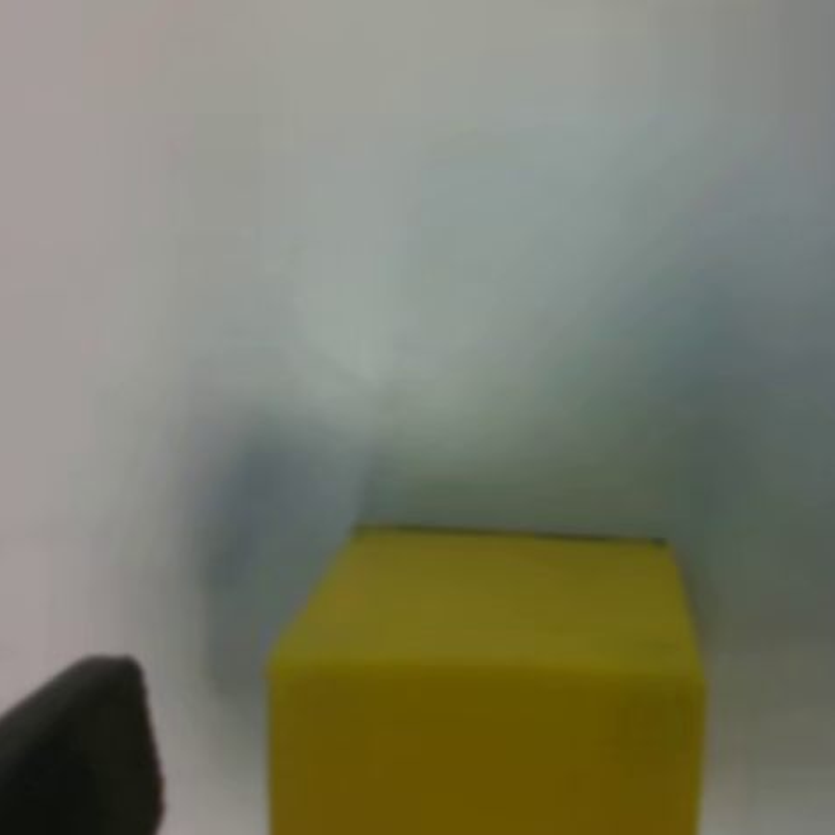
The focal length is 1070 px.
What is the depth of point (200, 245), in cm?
12.9
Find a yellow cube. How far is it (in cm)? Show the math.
Position in the image: (485, 680)
Edge pixels: (269, 688), (703, 688)
Size in the image = 703 − 269 = 434 px
True size ≈ 3.6 cm
Distance from the camera = focal length × true size ÷ size in the image = 1070 × 3.6 ÷ 434 = 8.9 cm
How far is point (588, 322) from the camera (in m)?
0.129
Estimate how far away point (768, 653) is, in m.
0.135
